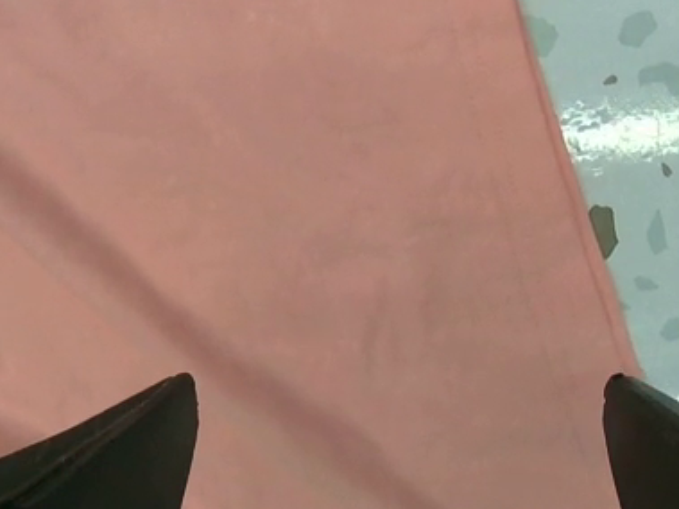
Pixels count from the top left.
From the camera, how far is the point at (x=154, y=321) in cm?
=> about 28.4 cm
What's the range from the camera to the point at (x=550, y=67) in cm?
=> about 25.5 cm
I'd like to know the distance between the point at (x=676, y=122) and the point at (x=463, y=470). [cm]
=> about 15.1 cm
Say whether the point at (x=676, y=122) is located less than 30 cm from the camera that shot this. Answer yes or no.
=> yes
